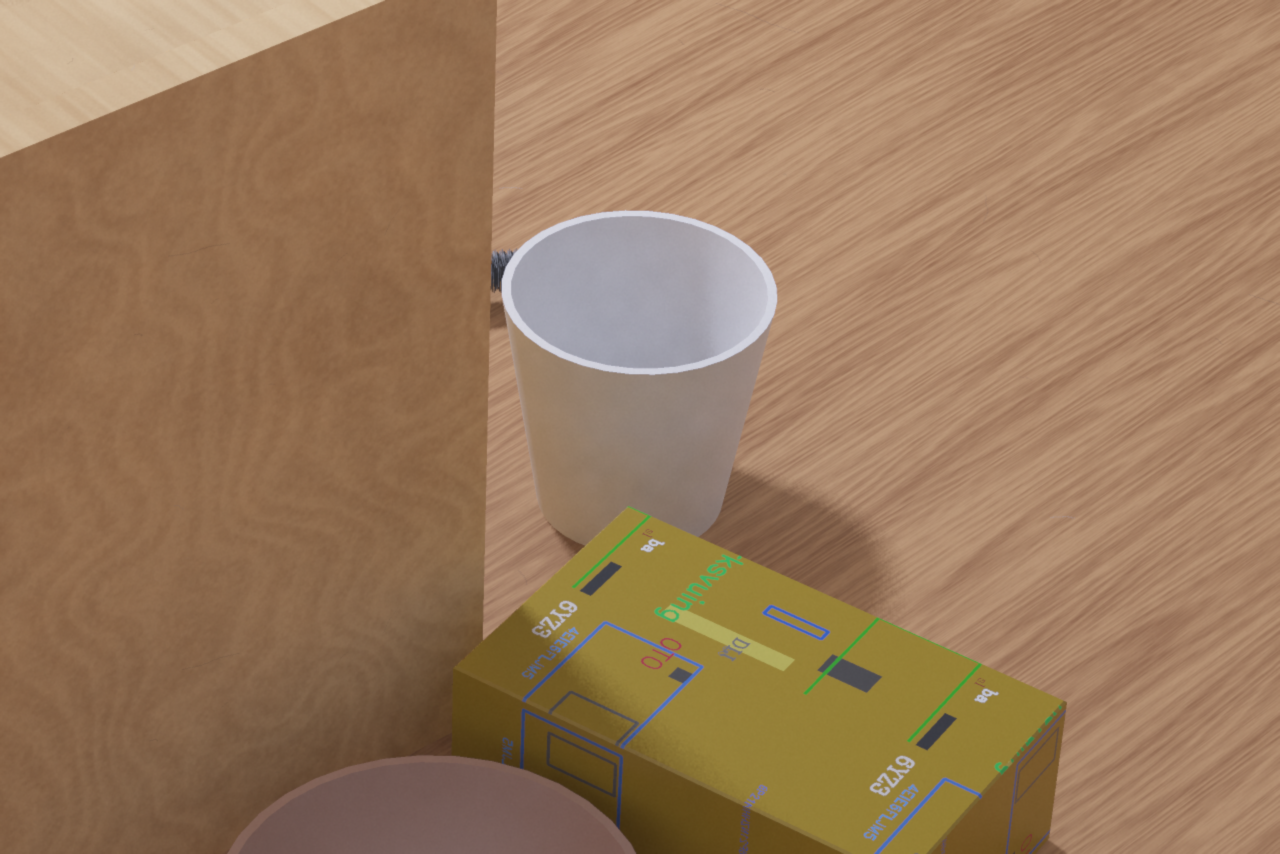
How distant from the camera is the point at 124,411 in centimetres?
122.4

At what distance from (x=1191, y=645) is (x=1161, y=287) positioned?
0.655 feet

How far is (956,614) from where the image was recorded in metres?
1.46

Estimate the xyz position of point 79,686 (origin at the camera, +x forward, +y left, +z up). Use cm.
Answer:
(127.0, 16.2, -7.5)

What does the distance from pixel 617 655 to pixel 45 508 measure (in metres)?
0.20

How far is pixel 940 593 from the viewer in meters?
1.47

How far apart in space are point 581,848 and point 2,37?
1.007 feet

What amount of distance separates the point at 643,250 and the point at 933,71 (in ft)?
0.87

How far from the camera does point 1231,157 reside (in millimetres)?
1674

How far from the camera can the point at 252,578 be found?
4.256 ft

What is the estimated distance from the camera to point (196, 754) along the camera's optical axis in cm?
132.1

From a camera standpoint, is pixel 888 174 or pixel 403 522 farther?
pixel 888 174

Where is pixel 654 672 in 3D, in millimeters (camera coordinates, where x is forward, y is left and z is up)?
(1339, -4, -75)

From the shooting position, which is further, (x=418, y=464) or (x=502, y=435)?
(x=502, y=435)

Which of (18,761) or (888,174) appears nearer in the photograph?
(18,761)

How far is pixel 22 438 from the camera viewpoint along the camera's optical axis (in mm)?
1202

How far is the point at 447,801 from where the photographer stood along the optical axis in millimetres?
1334
